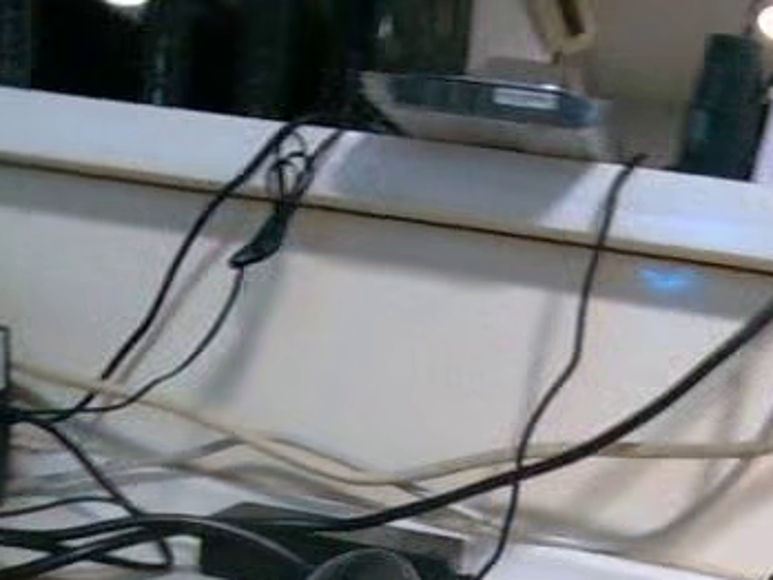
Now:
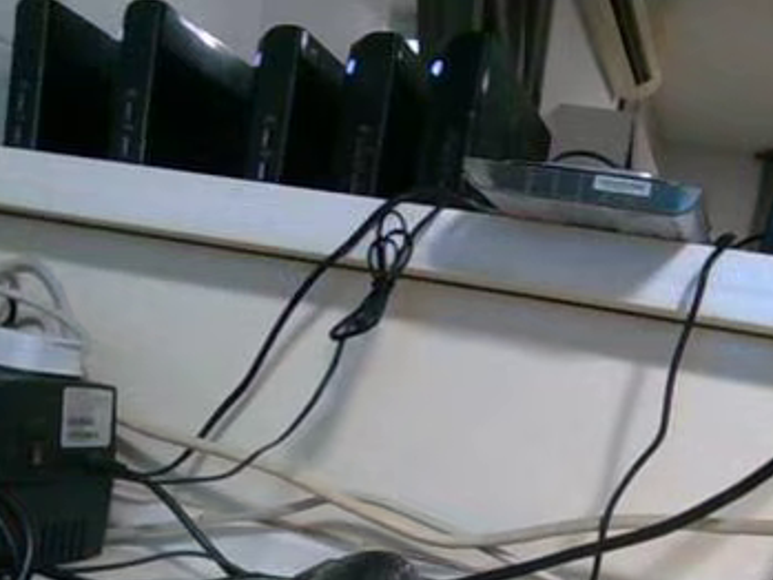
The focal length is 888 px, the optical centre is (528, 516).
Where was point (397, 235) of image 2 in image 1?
[297, 158]
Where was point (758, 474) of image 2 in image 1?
[667, 397]
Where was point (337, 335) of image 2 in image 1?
[237, 262]
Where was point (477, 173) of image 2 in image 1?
[376, 89]
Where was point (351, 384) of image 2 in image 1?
[257, 319]
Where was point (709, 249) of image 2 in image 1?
[619, 168]
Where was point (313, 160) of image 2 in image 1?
[211, 86]
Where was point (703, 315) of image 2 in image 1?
[613, 238]
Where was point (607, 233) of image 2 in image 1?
[514, 153]
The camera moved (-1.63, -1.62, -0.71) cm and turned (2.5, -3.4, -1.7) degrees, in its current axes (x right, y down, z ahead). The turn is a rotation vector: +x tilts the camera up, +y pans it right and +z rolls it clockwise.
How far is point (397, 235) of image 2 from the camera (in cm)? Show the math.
Match in image 1: (297, 158)
Lens distortion: small
With the camera's turn undone = (297, 158) rotated by (-2.5, 3.4, 1.7) degrees = (366, 201)
Shift in y = 201 - 235 = -34 px
Pixels from centre = 201 - 516 = -315 px
Depth = (focal length · move down - pixels from centre · move ahead) / shift = (888 · (-1.62) - (-315) · (-0.71)) / (-34) = (-1438.56 - 223.65) / (-34) = -1662.21 / (-34) = 48.9 cm
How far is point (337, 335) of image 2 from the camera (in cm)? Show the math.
Match in image 1: (237, 262)
Lens distortion: small
With the camera's turn undone = (237, 262) rotated by (-2.5, 3.4, 1.7) degrees = (304, 300)
Shift in y = 300 - 335 = -35 px
Pixels from centre = 300 - 516 = -216 px
Depth = (focal length · move down - pixels from centre · move ahead) / shift = (888 · (-1.62) - (-216) · (-0.71)) / (-35) = (-1438.56 - 153.36) / (-35) = -1591.92 / (-35) = 45.5 cm
